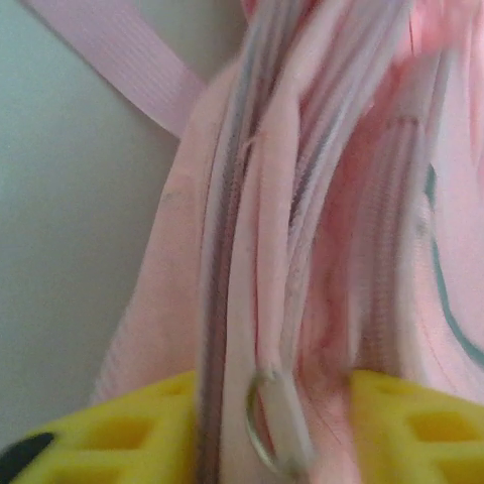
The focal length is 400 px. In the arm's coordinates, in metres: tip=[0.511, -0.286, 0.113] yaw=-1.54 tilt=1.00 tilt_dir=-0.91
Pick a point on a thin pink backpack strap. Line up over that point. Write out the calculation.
Thin pink backpack strap: at (107, 30)
Going straight down, the gripper lands at: (284, 386)
Gap right in the image ≈ -0.005 m
Gap up in the image ≈ 0.117 m
Image right, in the arm's axes = (cos(yaw), sin(yaw)) = (cos(-1.54), sin(-1.54)) = (0.031, -1.000)
Image up, in the arm's axes = (-sin(yaw), cos(yaw)) = (1.000, 0.031)
Move = gap right * image right + gap up * image up = -0.005 * (0.031, -1.000) + 0.117 * (1.000, 0.031) = (0.117, 0.009) m
Goal = tip + move = (0.511, -0.286) + (0.117, 0.009) = (0.628, -0.277) m
Length of the move = sqrt(0.117^2 + 0.009^2) = 0.117 m
Lined up to begin with (within 0.02 m)? 0.117 >= 0.02, so no
